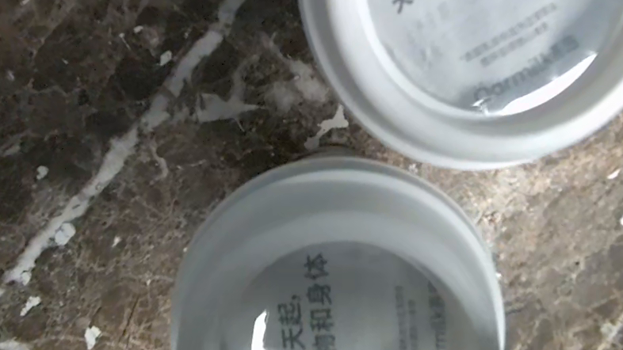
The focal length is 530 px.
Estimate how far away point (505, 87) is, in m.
0.102
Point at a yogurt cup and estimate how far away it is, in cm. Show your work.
Pixel: (336, 301)
Endpoints: (171, 341), (503, 341)
Span in the image = 503 − 171 = 332 px
Actual span ≈ 6.5 cm
Depth = focal length × actual span ÷ span in the image = 530 × 6.5 ÷ 332 = 10.4 cm
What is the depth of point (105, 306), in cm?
18.2
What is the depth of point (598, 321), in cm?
18.9
